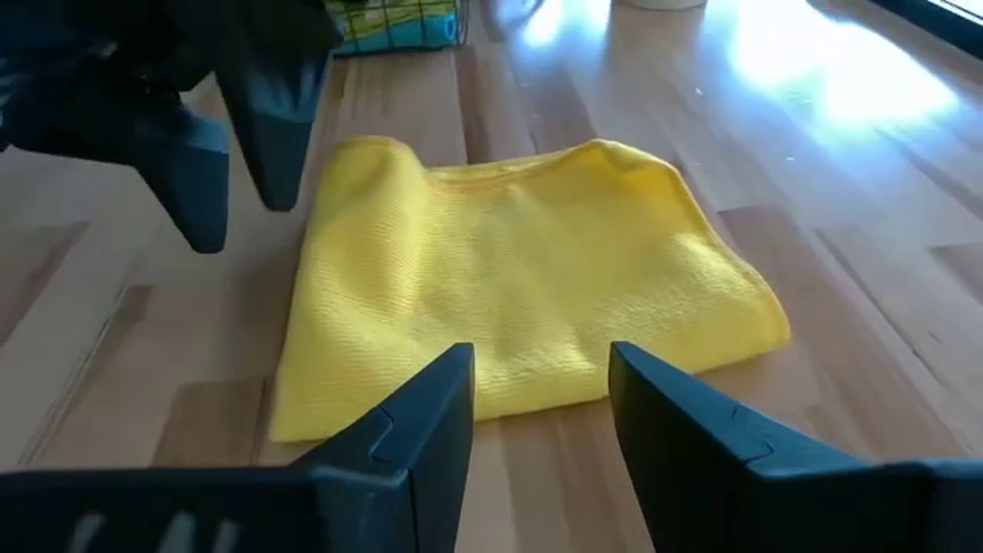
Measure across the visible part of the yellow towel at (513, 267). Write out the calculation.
Actual size: about 19.9 cm
Endpoints: (296, 293), (723, 243)
Size in pixels = sqrt((723 - 296)^2 + (293 - 243)^2) = 430 px
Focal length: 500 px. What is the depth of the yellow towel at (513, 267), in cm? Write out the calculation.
Distance = focal length * actual size / size in pixels = 500 * 19.9 / 430 = 23.1 cm
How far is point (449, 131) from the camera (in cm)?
33.9
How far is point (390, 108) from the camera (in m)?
0.363
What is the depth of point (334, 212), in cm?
25.0
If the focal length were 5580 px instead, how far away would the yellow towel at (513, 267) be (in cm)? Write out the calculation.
Distance = focal length * actual size / size in pixels = 5580 * 19.9 / 430 = 258.2 cm
